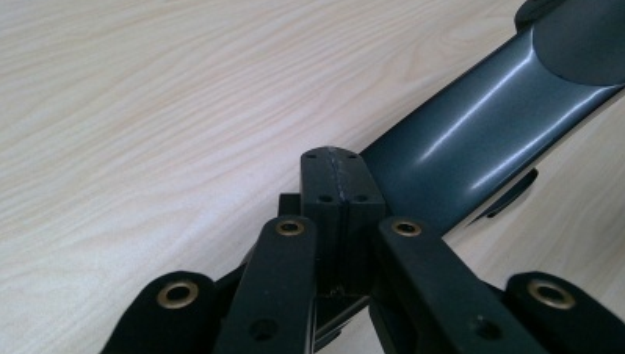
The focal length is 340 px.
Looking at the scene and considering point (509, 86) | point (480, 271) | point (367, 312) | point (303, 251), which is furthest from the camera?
point (480, 271)

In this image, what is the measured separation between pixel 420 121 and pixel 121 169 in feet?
0.591

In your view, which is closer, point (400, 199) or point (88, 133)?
point (400, 199)

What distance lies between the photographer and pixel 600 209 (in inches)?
9.95

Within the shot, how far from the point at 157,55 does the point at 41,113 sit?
0.294 ft

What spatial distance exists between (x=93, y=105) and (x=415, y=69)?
256 millimetres

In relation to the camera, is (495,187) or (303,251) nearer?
(303,251)

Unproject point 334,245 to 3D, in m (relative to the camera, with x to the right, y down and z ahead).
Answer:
(0.006, 0.018, 0.088)

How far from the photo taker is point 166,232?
19.2cm

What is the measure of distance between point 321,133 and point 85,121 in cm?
16.0

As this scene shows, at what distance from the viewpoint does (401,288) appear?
0.217 ft

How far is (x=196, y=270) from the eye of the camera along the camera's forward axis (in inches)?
7.26

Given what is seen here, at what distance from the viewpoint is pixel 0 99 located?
8.66 inches

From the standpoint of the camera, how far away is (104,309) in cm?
16.8

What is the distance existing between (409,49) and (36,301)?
0.325 meters

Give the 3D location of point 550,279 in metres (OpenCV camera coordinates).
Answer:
(0.044, 0.019, 0.063)

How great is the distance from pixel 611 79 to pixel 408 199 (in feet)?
0.278

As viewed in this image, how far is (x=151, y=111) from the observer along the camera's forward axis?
0.234 meters

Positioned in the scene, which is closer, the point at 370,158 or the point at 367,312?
the point at 370,158

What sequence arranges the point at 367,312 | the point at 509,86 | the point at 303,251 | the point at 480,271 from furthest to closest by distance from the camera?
the point at 480,271
the point at 367,312
the point at 509,86
the point at 303,251

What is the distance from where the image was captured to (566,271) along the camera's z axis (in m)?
0.220

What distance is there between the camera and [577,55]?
0.395 ft

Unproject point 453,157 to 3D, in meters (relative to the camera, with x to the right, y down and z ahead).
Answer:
(0.045, -0.006, 0.109)
